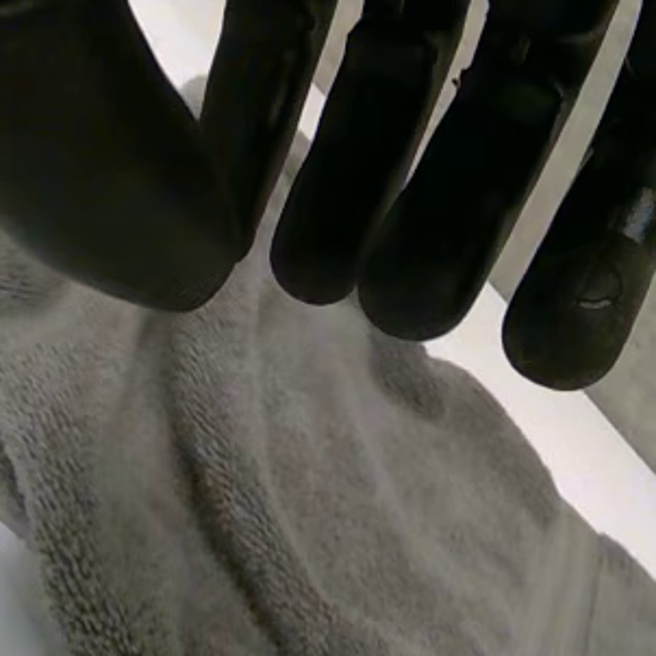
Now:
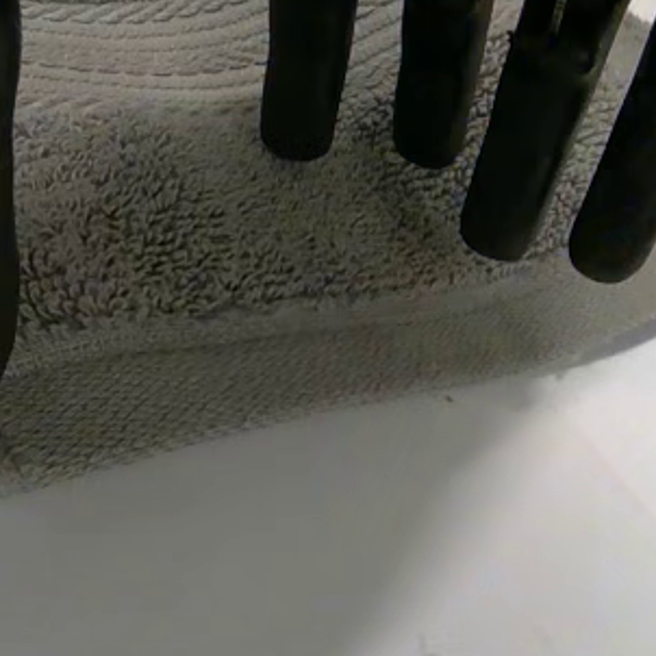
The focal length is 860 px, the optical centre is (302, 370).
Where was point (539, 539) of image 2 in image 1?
out of view
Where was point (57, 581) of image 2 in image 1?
out of view
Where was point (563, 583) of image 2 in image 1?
out of view
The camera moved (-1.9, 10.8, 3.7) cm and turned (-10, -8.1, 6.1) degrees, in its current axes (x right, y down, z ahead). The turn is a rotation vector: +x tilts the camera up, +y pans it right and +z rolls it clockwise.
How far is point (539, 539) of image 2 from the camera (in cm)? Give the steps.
In image 1: out of view, so can't triangulate
Depth ≈ 14.6 cm
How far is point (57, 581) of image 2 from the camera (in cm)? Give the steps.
In image 1: out of view, so can't triangulate
Depth ≈ 10.9 cm
